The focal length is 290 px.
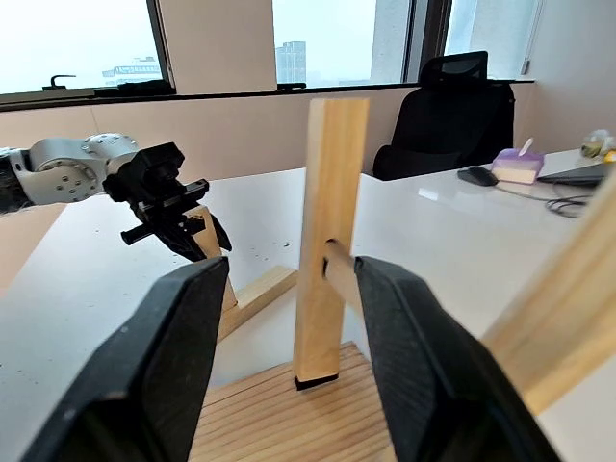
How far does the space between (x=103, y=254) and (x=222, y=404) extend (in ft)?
1.272

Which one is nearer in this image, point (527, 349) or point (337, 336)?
point (527, 349)

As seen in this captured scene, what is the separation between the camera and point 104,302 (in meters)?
0.374

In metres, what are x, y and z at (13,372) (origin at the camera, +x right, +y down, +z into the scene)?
(-0.279, 0.122, 0.280)

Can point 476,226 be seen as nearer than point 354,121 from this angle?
No

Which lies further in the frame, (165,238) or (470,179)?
(470,179)

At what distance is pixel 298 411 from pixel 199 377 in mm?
170

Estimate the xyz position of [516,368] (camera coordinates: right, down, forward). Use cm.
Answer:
(6.1, 3.4, 8.3)

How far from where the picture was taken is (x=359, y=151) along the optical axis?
19.4 cm

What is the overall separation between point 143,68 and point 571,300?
1602 millimetres

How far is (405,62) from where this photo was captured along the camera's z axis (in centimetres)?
177.3

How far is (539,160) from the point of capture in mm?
707

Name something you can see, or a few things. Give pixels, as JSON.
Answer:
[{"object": "dark office chair", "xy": [452, 107]}]

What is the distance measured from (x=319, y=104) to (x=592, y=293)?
0.536ft

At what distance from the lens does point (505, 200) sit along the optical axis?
0.638 m

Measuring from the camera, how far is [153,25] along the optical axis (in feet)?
3.839

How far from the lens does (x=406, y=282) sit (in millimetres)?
78

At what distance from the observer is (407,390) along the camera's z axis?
0.067 meters
